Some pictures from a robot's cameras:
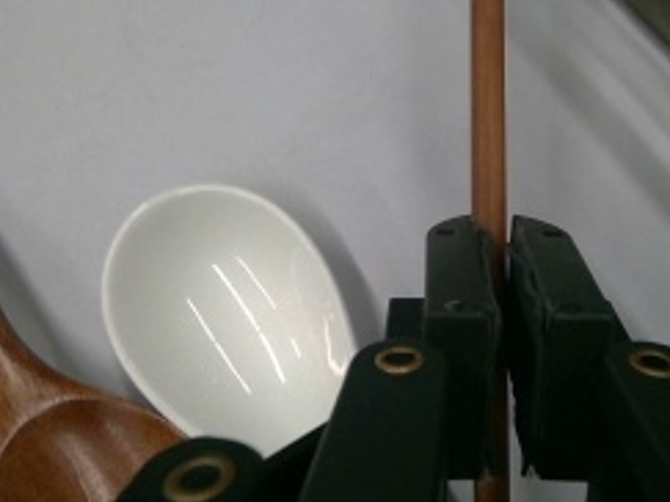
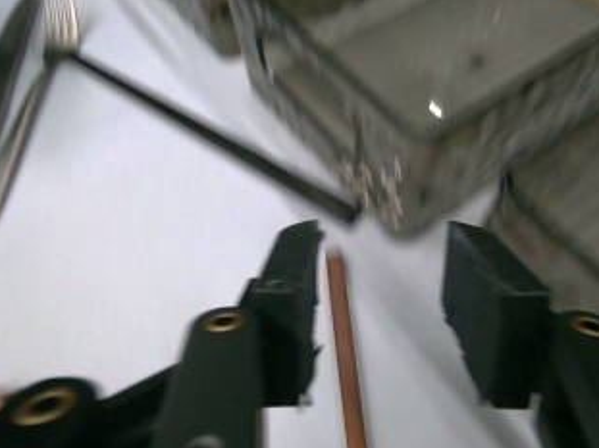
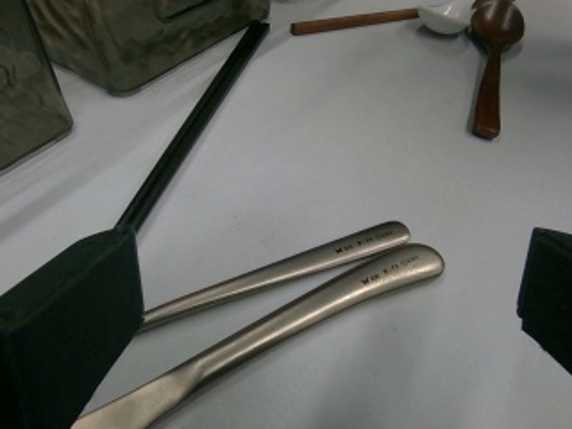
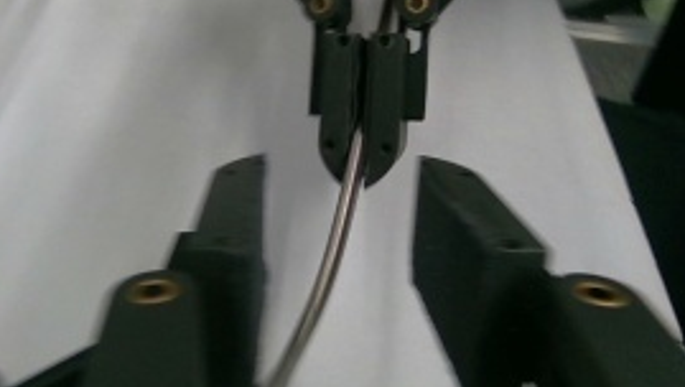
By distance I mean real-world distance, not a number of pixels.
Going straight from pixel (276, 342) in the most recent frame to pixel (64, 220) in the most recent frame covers 79 mm.
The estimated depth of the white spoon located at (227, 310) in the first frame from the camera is 124 mm.
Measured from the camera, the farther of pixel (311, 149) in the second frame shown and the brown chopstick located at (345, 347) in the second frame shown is pixel (311, 149) in the second frame shown.
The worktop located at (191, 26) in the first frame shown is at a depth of 169 mm.
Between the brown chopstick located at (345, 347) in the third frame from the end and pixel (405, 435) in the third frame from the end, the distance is 41 mm.
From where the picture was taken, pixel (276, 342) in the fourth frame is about 160 mm away.
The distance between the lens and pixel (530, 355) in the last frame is 79 mm.
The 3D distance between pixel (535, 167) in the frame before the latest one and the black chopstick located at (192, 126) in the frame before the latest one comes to 192 mm.
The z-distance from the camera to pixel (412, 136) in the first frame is 144 mm.
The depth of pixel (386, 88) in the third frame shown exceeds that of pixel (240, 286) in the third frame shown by 102 mm.
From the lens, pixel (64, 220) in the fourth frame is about 172 mm away.
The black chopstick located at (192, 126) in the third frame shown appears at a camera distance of 206 mm.
